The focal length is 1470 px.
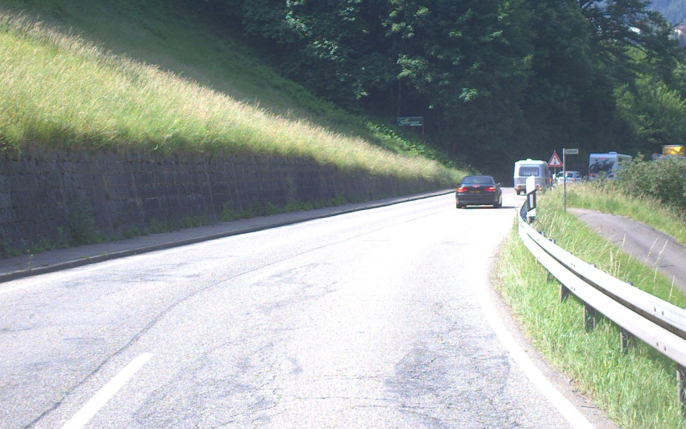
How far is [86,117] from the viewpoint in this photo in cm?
3098

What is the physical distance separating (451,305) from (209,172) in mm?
24837

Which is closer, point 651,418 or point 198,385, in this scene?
point 651,418

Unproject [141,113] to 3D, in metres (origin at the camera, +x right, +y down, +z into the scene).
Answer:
(-4.98, -2.48, 36.12)

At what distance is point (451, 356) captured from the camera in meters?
12.3

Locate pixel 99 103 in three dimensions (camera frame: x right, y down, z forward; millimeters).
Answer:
(-5461, -2456, 32715)

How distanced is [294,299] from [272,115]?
108ft

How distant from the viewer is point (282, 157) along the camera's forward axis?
50.8 m

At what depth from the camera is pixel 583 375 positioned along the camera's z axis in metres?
11.0

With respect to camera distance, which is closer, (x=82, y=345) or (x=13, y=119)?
(x=82, y=345)

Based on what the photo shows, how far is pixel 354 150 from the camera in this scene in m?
66.6

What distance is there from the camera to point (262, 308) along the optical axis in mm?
16383

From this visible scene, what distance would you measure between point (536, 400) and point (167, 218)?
1027 inches

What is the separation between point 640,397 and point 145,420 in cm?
305

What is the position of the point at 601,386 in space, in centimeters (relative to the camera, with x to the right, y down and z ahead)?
(179, 119, 1020)

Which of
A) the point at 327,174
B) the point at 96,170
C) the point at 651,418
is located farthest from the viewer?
the point at 327,174

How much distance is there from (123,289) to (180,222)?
682 inches

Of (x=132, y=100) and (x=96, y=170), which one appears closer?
(x=96, y=170)

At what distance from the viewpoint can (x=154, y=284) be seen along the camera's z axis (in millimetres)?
20087

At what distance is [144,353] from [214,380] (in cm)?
170

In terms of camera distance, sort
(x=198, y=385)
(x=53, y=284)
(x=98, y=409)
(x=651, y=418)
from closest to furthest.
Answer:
1. (x=651, y=418)
2. (x=98, y=409)
3. (x=198, y=385)
4. (x=53, y=284)

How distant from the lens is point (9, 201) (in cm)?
2604

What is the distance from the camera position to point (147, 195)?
34592mm
